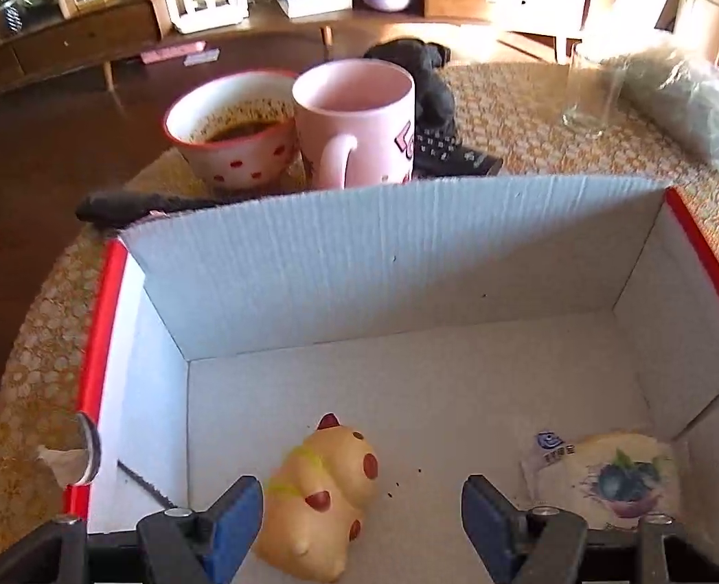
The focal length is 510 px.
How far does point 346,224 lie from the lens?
23.9 cm

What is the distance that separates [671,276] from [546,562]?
21.5 centimetres

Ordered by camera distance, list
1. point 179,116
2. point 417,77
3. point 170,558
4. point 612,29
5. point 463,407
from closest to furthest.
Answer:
point 170,558 → point 463,407 → point 179,116 → point 417,77 → point 612,29

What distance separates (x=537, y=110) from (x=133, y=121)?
1433mm

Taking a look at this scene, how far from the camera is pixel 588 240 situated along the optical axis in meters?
0.26

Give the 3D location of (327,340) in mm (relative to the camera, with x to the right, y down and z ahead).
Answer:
(-19, 28, 302)

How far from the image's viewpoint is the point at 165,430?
240mm

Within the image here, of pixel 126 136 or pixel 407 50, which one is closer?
pixel 407 50

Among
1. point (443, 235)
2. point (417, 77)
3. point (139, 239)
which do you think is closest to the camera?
point (139, 239)

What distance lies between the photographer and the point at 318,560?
7.51 inches

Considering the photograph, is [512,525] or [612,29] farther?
[612,29]

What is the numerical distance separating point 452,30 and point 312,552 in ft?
5.80

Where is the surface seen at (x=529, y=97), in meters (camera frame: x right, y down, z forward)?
(0.173, -0.208, 0.490)

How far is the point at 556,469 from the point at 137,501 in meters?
0.18

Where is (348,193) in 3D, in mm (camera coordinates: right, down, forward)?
(-5, -44, 226)

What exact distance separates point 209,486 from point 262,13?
1700 mm

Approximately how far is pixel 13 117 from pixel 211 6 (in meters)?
0.94

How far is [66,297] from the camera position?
0.35m

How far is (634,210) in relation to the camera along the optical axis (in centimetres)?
23.9

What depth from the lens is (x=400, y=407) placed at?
27.5 cm

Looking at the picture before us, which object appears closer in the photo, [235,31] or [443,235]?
[443,235]

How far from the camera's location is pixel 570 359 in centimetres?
28.7

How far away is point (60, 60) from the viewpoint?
1.48 m
